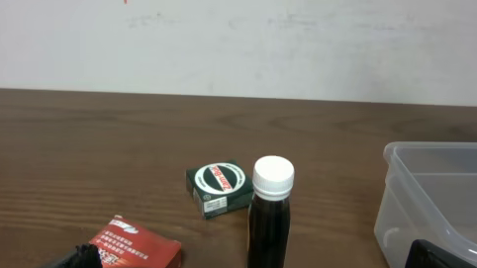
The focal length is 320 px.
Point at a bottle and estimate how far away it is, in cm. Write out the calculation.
Position in the image: (274, 172)
Opposite edges: (249, 220), (289, 223)
Size in the image = √((289 - 249)² + (223 - 220)²) = 40 px
True size ≈ 3.1 cm
Depth = focal length × true size / size in the image = 320 × 3.1 / 40 = 24.8 cm
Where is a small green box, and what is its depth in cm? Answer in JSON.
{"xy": [219, 183], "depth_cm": 35.0}
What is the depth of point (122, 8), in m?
0.54
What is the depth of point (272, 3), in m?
0.53
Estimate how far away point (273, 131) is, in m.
0.51
